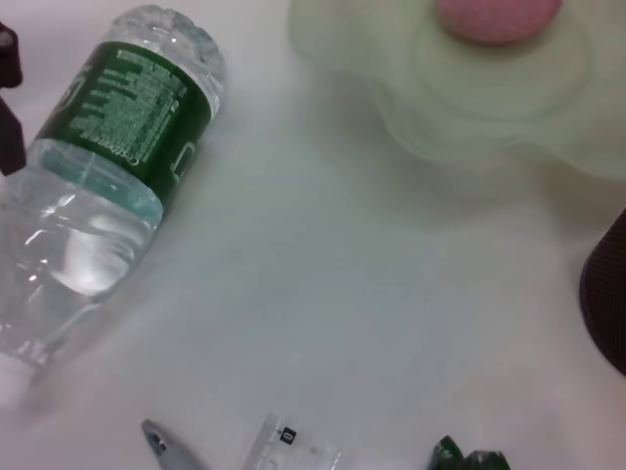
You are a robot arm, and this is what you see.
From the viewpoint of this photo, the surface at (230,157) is 29.4 centimetres away.
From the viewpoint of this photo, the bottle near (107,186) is 23.5 centimetres away.
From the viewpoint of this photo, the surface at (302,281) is 26.0 centimetres away.
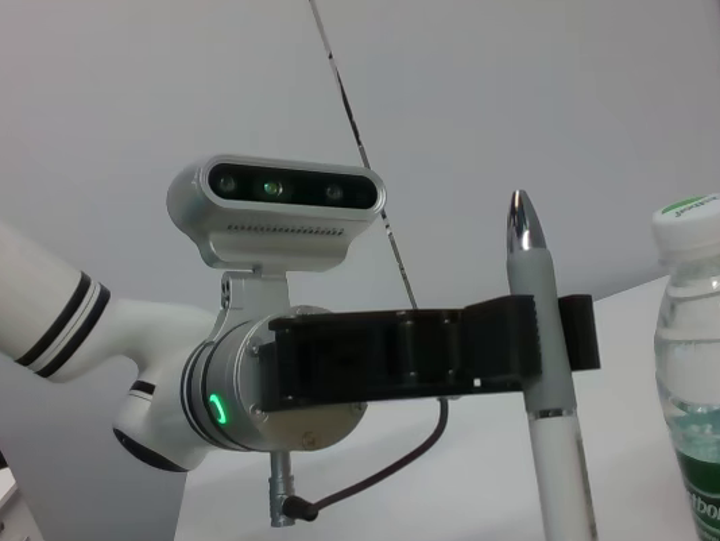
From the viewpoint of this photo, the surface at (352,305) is 81.0 centimetres away.
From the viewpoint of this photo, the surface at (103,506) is 83.8 centimetres away.
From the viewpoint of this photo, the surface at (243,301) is 35.0 centimetres away.
